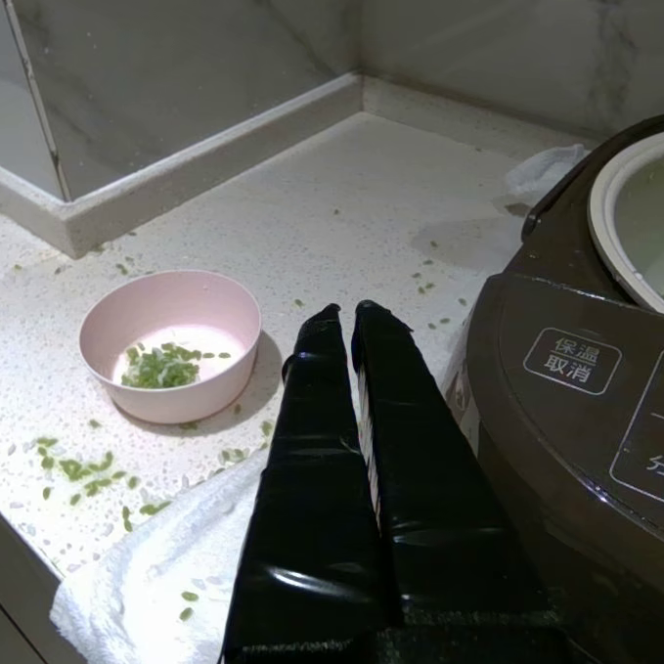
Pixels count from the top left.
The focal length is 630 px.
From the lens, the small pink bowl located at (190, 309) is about 45.9 centimeters away.
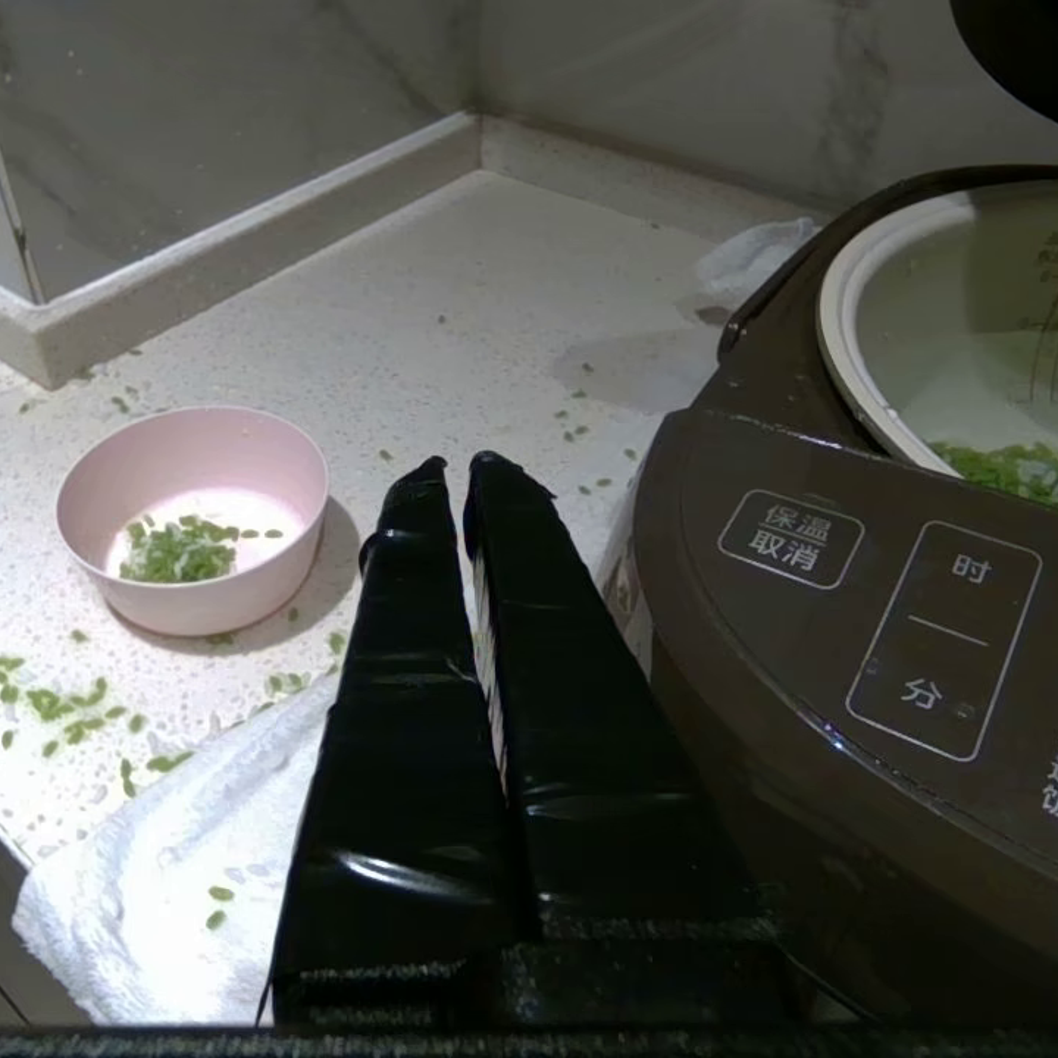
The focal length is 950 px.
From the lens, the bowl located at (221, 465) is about 46.1 centimeters away.
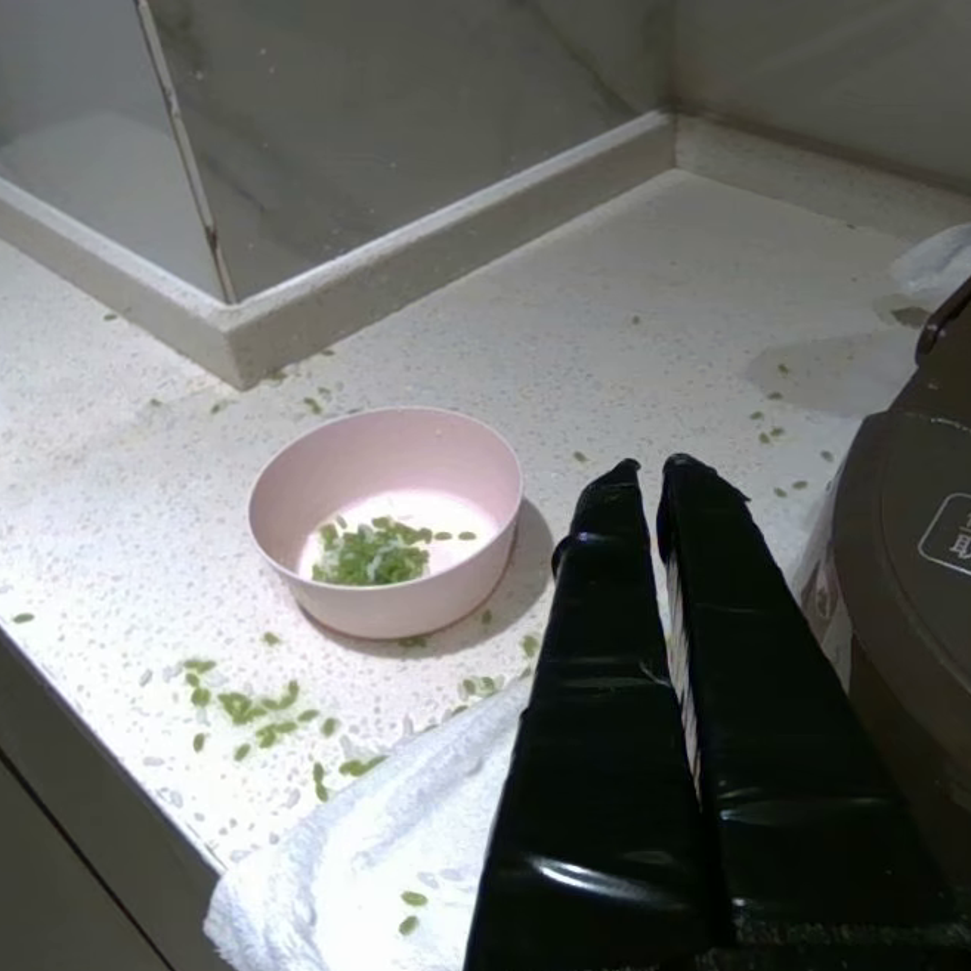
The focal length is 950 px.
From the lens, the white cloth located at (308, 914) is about 31.2 centimeters away.
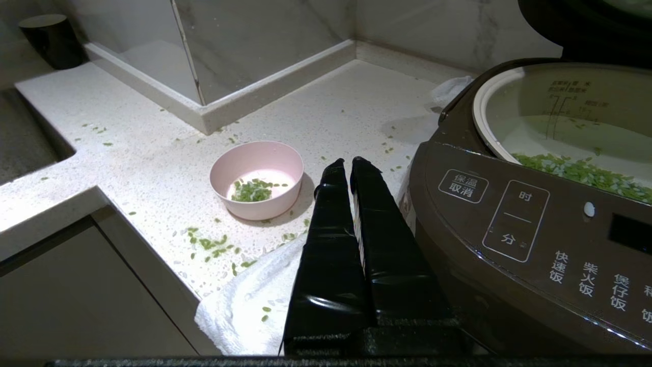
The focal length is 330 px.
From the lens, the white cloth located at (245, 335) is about 30.0 centimeters away.
